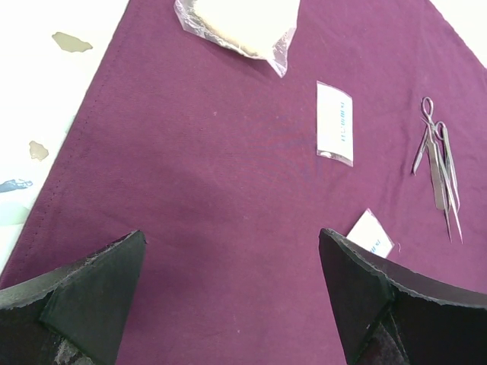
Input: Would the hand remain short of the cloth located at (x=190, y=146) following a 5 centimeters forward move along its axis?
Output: yes
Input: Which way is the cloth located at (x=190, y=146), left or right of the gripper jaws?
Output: left
